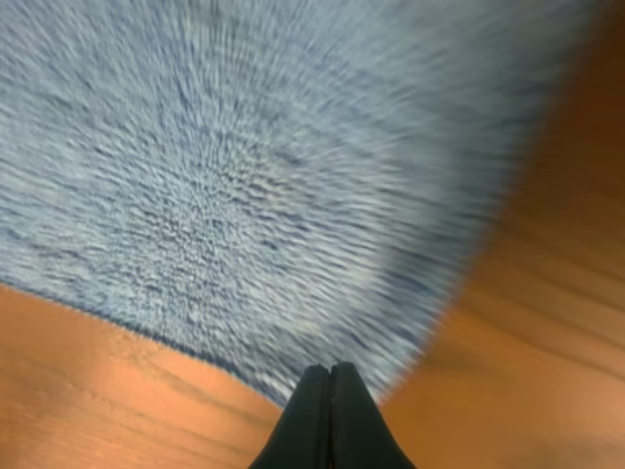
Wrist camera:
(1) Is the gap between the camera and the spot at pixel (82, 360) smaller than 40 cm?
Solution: Yes.
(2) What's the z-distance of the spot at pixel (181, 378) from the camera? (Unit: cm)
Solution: Around 15.1 cm.
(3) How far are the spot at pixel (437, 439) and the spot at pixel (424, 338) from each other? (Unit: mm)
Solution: About 45 mm, straight-line.
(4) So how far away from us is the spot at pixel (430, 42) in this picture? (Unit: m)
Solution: Estimated at 0.087 m.
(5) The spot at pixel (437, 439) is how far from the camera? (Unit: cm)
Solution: I'd say 14.6 cm.
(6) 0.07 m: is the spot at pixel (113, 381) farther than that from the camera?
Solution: Yes.
